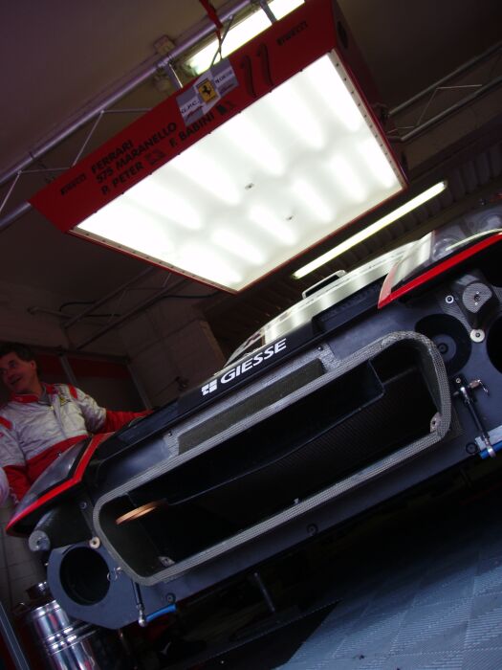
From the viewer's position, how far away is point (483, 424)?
2289 millimetres

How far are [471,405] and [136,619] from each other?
1.70 meters

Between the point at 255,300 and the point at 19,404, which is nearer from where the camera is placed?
the point at 19,404

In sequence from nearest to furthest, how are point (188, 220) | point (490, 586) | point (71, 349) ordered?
point (490, 586), point (188, 220), point (71, 349)

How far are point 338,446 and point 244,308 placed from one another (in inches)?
348

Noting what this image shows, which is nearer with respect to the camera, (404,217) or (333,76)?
(333,76)

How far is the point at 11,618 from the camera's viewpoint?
166 inches

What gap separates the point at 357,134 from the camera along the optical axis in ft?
16.4

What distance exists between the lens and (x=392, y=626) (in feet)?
6.92

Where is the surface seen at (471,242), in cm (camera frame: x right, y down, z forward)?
(78, -33, 224)

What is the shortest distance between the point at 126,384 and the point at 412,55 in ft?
19.6

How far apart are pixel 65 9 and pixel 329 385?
3.91 metres

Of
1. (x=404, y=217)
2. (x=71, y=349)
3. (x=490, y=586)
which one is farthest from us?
(x=404, y=217)

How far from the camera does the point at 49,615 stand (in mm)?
3533

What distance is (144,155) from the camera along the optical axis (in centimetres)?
431

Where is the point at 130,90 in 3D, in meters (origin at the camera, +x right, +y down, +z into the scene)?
(-1.00, -2.04, 5.27)

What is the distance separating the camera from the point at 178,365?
384 inches

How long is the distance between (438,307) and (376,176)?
3.66m

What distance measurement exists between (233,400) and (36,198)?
8.63ft

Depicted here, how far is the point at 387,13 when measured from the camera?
6.77 meters

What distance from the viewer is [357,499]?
246 centimetres

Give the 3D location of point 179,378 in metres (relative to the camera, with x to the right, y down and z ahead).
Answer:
(-1.09, 0.66, 9.60)
